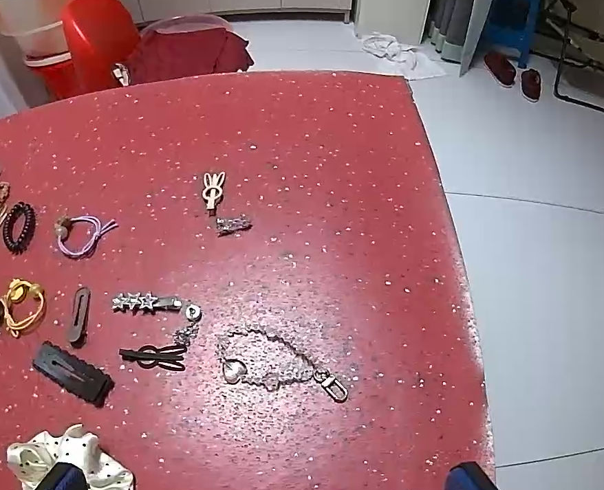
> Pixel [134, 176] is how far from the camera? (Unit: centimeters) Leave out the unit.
42.7
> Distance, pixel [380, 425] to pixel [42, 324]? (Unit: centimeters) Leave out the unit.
31.0
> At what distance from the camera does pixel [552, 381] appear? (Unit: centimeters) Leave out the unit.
88.9
